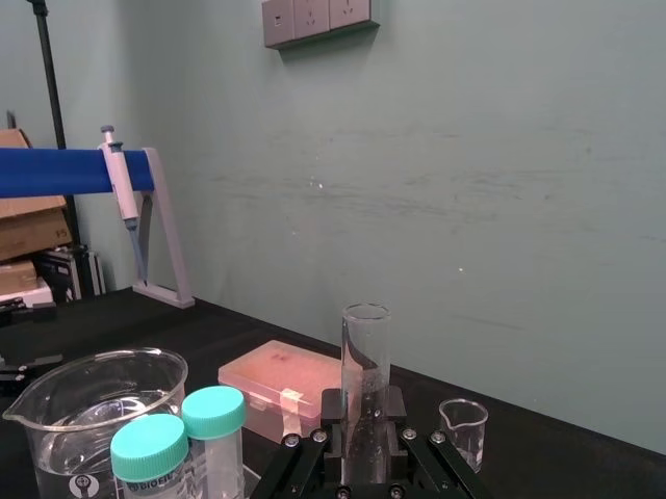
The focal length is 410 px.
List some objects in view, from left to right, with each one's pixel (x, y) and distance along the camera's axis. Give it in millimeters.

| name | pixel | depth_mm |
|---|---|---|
| cardboard box | [18, 277] | 1507 |
| cardboard box | [27, 225] | 1560 |
| black metal pole | [43, 32] | 960 |
| small glass beaker | [70, 416] | 263 |
| pipette | [118, 172] | 627 |
| plastic bottle turquoise cap | [147, 448] | 190 |
| plastic bottle turquoise cap | [209, 413] | 219 |
| power outlet | [278, 16] | 822 |
| pink plastic box | [282, 385] | 376 |
| small glass beaker | [463, 420] | 356 |

